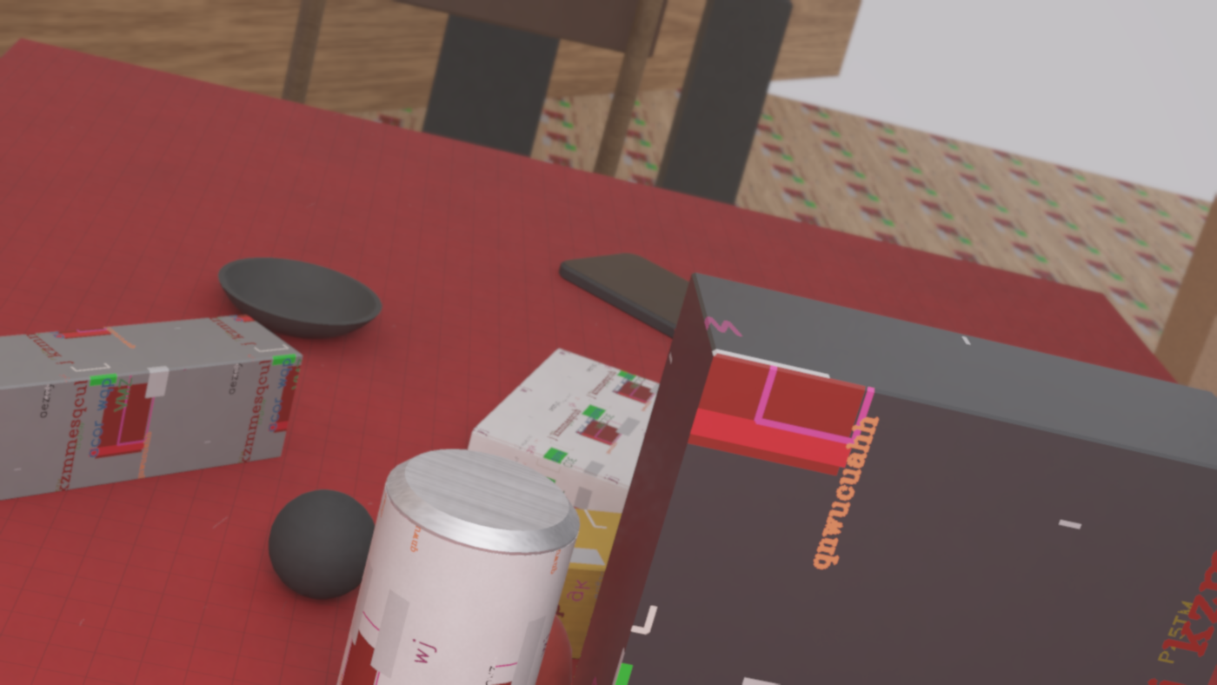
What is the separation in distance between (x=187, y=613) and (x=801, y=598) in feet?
0.87

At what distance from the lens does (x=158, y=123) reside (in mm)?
1187

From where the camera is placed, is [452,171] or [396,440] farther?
[452,171]

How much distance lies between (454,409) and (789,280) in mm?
373

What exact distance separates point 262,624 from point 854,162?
4294mm

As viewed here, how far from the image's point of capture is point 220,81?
3.78 meters

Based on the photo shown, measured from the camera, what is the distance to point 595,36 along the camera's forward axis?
229.9cm

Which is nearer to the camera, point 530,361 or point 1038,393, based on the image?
point 1038,393

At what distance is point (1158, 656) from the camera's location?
52.0 centimetres

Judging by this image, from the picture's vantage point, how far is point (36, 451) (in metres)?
0.72

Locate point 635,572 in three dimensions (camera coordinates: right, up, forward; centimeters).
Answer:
(0.7, -6.1, 52.1)

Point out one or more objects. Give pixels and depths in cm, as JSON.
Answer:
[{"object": "bowl", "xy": [298, 297], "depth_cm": 97.1}]

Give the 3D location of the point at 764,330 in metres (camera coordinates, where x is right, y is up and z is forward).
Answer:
(0.040, 0.003, 0.507)

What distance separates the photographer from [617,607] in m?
0.54

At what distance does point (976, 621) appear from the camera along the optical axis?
51.3 cm

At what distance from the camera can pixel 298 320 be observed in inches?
35.81

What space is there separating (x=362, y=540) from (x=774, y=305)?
0.23 metres

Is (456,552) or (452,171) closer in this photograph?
(456,552)
